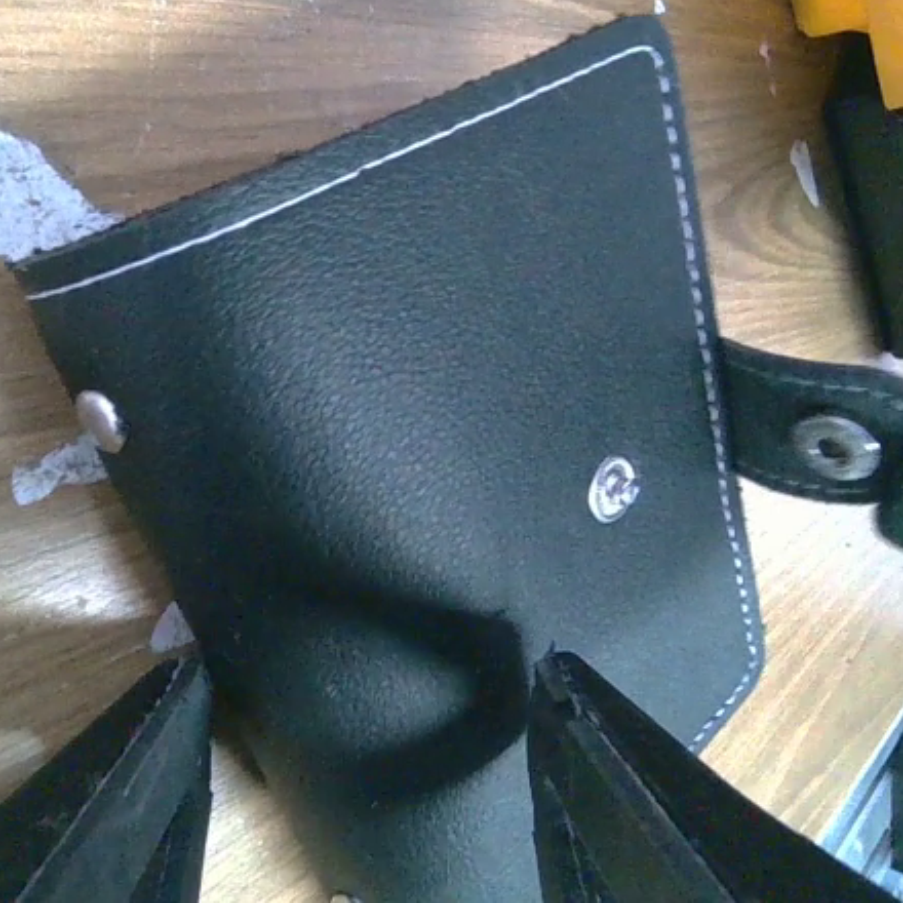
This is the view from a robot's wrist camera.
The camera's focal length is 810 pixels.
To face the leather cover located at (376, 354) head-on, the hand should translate 1 millimetre to the right and 43 millimetres up.
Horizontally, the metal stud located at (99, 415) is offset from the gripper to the left.
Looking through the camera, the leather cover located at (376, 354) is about 81 millimetres away.
